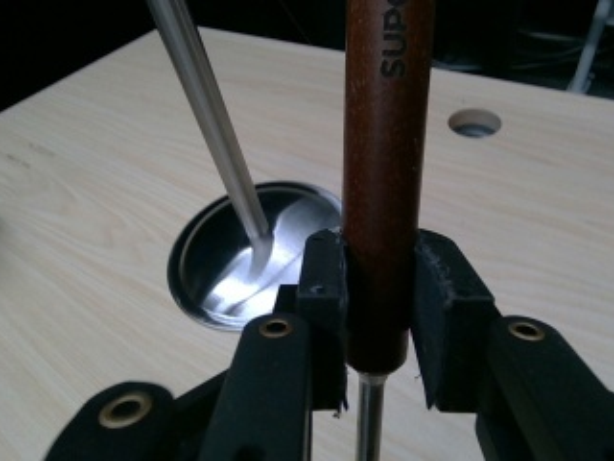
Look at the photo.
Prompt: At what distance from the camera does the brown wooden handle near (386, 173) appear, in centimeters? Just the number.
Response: 8.3

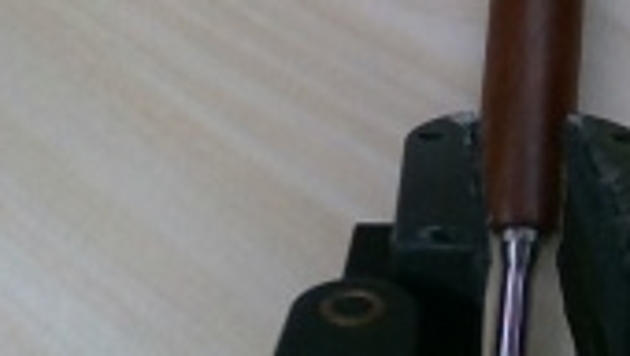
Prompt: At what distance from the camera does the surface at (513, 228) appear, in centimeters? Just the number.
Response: 12.2

